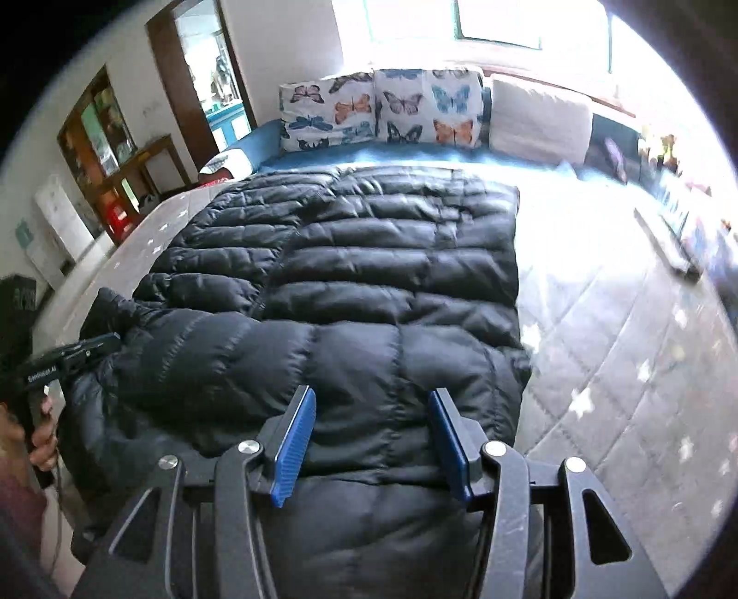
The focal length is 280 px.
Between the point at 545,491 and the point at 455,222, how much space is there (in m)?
0.24

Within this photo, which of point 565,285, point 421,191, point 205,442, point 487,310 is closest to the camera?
point 205,442

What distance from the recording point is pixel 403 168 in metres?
0.36

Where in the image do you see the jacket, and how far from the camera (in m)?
(369, 286), 0.226 m

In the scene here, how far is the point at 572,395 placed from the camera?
177 mm

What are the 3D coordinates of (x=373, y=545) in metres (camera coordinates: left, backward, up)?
(-0.001, -0.088, -0.093)

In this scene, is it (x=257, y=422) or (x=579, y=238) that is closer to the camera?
(x=257, y=422)

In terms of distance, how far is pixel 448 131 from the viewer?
127.6 cm

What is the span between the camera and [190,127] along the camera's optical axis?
1.89 metres

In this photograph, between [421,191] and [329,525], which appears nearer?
[329,525]

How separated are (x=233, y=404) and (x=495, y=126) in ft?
5.71

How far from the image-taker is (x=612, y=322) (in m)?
0.21

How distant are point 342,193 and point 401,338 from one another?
0.24m

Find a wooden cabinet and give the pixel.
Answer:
(106,138)

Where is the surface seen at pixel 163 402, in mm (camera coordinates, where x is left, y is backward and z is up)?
(130, -135, -53)

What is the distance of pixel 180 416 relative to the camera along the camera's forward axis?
0.440 feet

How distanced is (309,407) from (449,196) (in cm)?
26.7

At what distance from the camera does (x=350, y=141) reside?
147.0cm

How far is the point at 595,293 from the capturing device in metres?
0.23
